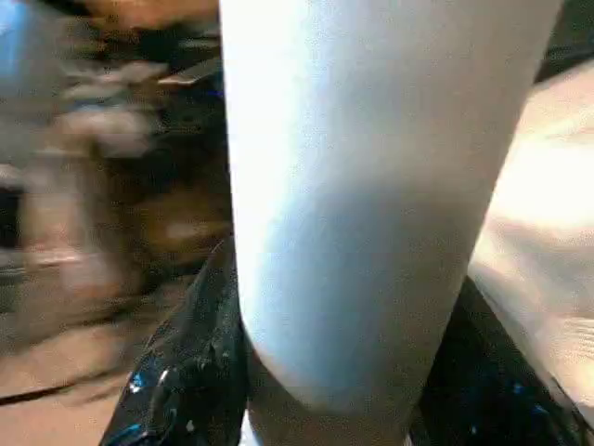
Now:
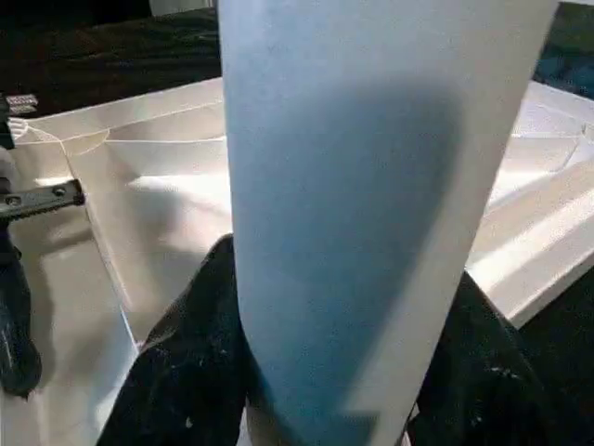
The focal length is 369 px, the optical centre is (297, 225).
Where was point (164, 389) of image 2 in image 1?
on the gripper
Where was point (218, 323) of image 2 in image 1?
on the gripper
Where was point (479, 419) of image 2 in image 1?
out of view
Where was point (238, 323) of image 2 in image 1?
on the gripper
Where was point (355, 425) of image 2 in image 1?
out of view
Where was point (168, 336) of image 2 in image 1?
on the gripper
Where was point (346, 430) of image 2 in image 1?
out of view
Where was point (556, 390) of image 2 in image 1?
on the gripper
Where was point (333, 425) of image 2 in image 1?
out of view
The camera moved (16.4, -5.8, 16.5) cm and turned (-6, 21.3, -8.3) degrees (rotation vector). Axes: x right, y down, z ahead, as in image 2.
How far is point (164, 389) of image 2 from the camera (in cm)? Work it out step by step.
In image 1: it moves with the camera, so can't triangulate
Estimated depth ≈ 5.2 cm
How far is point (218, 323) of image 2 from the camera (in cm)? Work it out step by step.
In image 1: it moves with the camera, so can't triangulate
Estimated depth ≈ 6.3 cm
